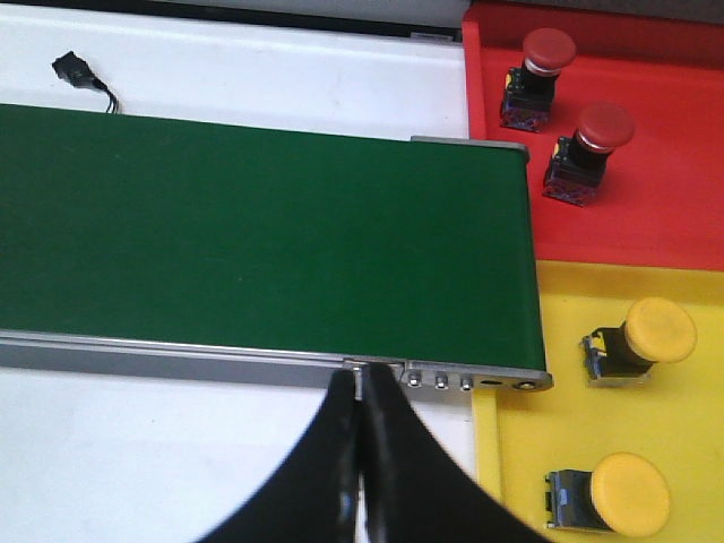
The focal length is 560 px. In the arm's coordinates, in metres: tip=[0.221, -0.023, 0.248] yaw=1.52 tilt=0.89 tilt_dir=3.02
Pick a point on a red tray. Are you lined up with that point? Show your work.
Red tray: at (656, 158)
Spot straight below the gripper: (338, 521)
Offset right in the picture ~ 0.257 m
Offset up in the picture ~ 0.267 m
Picture right, in the arm's axes = (cos(yaw), sin(yaw)) = (cos(1.52), sin(1.52)) = (0.051, 0.999)
Picture up, in the arm's axes = (-sin(yaw), cos(yaw)) = (-0.999, 0.051)
Move = offset right * picture right + offset up * picture up = 0.257 * (0.051, 0.999) + 0.267 * (-0.999, 0.051) = (-0.254, 0.270) m
Goal = tip + move = (0.221, -0.023) + (-0.254, 0.270) = (-0.033, 0.247) m
Distance to move = sqrt((-0.254)**2 + 0.270**2) = 0.371 m
Lined up (within 0.02 m)? 0.371 >= 0.02, so no
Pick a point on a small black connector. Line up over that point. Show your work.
Small black connector: at (77, 71)
Spot straight below the gripper: (338, 521)
Offset right in the picture ~ -0.213 m
Offset up in the picture ~ 0.327 m
Picture right, in the arm's axes = (cos(yaw), sin(yaw)) = (cos(1.52), sin(1.52)) = (0.051, 0.999)
Picture up, in the arm's axes = (-sin(yaw), cos(yaw)) = (-0.999, 0.051)
Move = offset right * picture right + offset up * picture up = -0.213 * (0.051, 0.999) + 0.327 * (-0.999, 0.051) = (-0.338, -0.196) m
Goal = tip + move = (0.221, -0.023) + (-0.338, -0.196) = (-0.117, -0.219) m
Distance to move = sqrt((-0.338)**2 + (-0.196)**2) = 0.391 m
Already lined up (within 0.02 m)? 0.391 >= 0.02, so no
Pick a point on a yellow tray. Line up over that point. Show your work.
Yellow tray: at (567, 451)
Spot straight below the gripper: (338, 521)
Offset right in the picture ~ 0.140 m
Offset up in the picture ~ 0.038 m
Picture right, in the arm's axes = (cos(yaw), sin(yaw)) = (cos(1.52), sin(1.52)) = (0.051, 0.999)
Picture up, in the arm's axes = (-sin(yaw), cos(yaw)) = (-0.999, 0.051)
Move = offset right * picture right + offset up * picture up = 0.140 * (0.051, 0.999) + 0.038 * (-0.999, 0.051) = (-0.031, 0.142) m
Goal = tip + move = (0.221, -0.023) + (-0.031, 0.142) = (0.190, 0.119) m
Distance to move = sqrt((-0.031)**2 + 0.142**2) = 0.145 m
Already lined up (within 0.02 m)? 0.145 >= 0.02, so no
